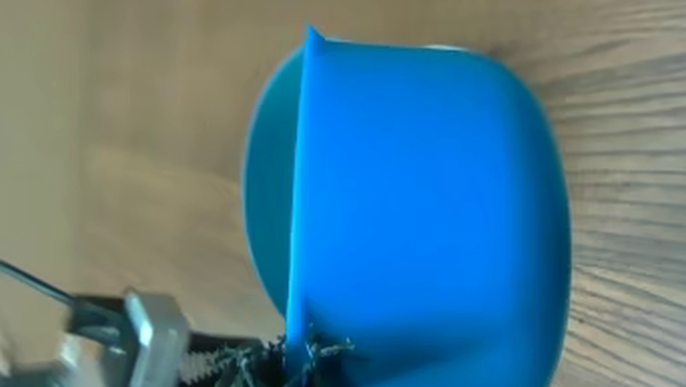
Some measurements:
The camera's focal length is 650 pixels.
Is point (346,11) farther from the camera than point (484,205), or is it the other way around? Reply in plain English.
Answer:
The farther one is point (346,11).
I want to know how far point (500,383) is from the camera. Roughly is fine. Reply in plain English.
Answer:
About 11 cm.
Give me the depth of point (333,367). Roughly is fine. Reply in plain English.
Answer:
Looks like 9 cm.
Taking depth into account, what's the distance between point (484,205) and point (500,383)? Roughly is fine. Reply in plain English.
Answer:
Roughly 3 cm.
